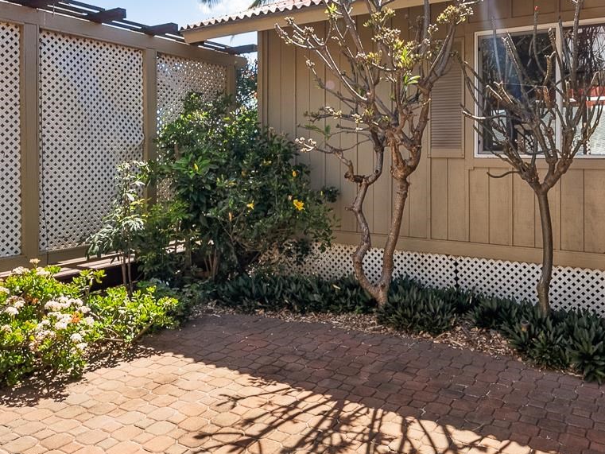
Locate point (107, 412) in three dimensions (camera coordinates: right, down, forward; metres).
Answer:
(-1.27, 1.18, 4.12)

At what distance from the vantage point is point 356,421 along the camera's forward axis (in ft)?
13.0

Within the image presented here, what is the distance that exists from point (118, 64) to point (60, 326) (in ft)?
12.3

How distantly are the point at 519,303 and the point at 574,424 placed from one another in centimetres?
215

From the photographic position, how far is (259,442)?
3.71 m

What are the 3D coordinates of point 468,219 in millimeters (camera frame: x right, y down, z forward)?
(1773, -117, 6358)

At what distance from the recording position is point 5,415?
4.14m

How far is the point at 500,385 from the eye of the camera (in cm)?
449

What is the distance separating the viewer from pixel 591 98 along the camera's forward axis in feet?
16.9

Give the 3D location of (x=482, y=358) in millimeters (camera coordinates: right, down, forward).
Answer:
(1478, 1029, 5005)

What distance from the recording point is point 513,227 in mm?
6093

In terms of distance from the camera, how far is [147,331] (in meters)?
5.60

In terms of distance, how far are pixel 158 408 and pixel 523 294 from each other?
150 inches

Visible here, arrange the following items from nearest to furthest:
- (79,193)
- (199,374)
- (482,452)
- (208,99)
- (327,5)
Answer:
(482,452) < (199,374) < (327,5) < (79,193) < (208,99)

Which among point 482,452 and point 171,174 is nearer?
point 482,452

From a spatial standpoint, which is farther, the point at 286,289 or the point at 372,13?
the point at 286,289

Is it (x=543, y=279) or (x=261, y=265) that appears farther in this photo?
(x=261, y=265)

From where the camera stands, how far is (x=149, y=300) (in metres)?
5.75

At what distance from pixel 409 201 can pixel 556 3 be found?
2530mm

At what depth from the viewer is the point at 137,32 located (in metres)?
7.28

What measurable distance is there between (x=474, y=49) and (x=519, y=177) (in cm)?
143

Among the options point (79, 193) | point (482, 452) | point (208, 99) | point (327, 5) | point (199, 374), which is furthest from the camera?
point (208, 99)

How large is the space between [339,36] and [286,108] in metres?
1.84
